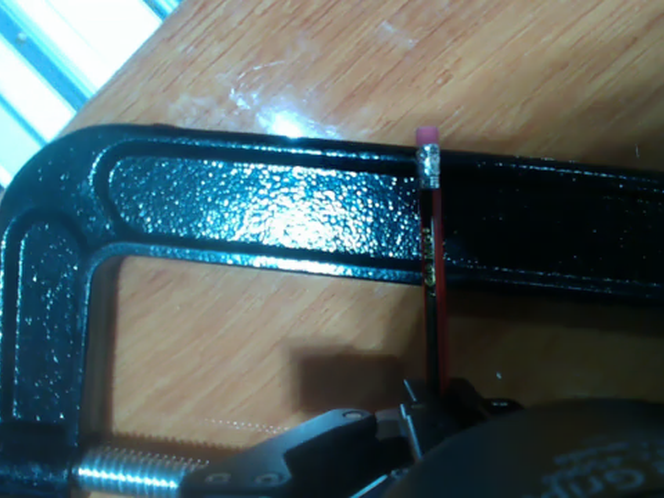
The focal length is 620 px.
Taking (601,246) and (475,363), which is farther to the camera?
(475,363)

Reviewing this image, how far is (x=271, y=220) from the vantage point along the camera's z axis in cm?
21.4

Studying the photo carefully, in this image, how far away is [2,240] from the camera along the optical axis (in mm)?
215

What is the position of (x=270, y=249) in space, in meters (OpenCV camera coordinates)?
(-0.021, 0.000, 0.214)

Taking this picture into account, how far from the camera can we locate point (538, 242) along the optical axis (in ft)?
0.694

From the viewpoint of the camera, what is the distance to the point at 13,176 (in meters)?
0.231

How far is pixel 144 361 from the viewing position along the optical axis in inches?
9.26

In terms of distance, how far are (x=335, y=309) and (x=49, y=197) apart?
0.107 m

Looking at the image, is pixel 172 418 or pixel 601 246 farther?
pixel 172 418

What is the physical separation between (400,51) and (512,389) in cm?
12.9

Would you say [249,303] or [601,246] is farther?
[249,303]

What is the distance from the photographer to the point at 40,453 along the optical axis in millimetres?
215

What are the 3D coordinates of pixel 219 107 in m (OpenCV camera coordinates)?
(-0.040, -0.050, 0.223)

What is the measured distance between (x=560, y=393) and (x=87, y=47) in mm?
213

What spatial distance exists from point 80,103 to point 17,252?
0.189 feet

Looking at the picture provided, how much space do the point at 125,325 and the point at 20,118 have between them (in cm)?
8.5

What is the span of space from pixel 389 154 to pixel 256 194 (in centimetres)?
4.7

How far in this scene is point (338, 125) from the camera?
0.728 ft

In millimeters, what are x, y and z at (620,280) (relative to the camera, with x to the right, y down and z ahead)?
(97, 10, 212)

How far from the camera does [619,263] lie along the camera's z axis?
21.1cm

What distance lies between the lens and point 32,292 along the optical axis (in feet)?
0.715
